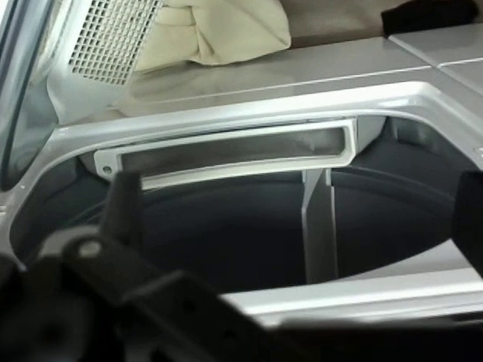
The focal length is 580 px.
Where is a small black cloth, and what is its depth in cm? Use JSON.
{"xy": [432, 15], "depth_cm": 117.4}
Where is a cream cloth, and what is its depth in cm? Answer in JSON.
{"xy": [229, 15], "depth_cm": 113.3}
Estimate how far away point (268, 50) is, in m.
1.157
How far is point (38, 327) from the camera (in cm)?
11.2
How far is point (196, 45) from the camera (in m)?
1.157
